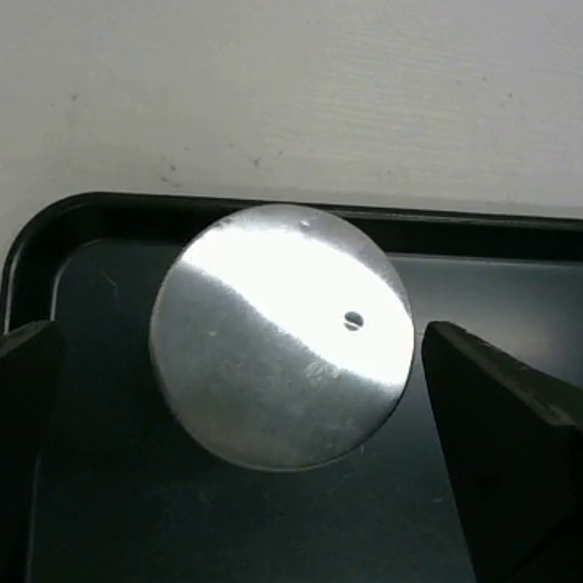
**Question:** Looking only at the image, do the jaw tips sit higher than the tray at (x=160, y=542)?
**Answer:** Yes.

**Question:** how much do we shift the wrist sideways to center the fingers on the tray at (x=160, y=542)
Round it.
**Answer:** Left 4 cm.

